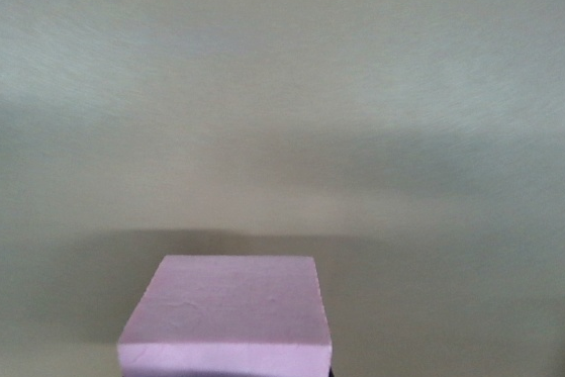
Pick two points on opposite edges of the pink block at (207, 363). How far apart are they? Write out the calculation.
Actual span ~ 6.2 cm
Edges: (120, 363), (330, 363)
Span in pixels = 330 - 120 = 210 px
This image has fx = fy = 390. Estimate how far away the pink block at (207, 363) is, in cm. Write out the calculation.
Distance from the camera = focal length * actual span / span in pixels = 390 * 6.2 / 210 = 11.5 cm
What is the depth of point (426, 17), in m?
0.194
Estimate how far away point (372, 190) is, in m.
0.219
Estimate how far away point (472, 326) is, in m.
0.248
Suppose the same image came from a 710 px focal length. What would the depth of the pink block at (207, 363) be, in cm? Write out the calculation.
Distance from the camera = focal length * actual span / span in pixels = 710 * 6.2 / 210 = 21.0 cm
